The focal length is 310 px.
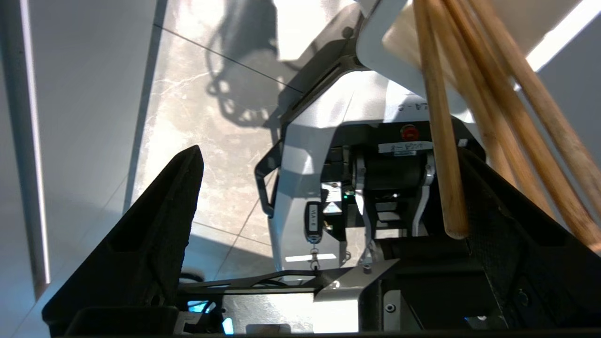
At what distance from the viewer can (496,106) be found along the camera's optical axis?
0.418 ft

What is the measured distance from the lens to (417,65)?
5.31 inches

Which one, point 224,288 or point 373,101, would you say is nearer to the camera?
point 224,288

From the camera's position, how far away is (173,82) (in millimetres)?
734

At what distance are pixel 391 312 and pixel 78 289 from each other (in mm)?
336

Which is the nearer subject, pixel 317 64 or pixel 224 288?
pixel 224 288

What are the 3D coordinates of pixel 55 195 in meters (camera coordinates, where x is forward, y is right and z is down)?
(0.445, -0.358, 0.032)

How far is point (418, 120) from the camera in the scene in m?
0.51

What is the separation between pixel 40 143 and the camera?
1.197 ft

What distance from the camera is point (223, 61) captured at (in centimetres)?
70.3

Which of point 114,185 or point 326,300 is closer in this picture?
point 326,300

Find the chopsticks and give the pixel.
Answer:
[441,141]

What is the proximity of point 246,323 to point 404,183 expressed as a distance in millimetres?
400

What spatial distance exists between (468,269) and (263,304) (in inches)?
9.23

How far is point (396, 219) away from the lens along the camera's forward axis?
717mm

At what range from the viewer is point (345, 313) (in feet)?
1.11

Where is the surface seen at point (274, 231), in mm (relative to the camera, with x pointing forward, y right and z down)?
(706, -58, 133)

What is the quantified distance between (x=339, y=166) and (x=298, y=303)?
1.020 feet
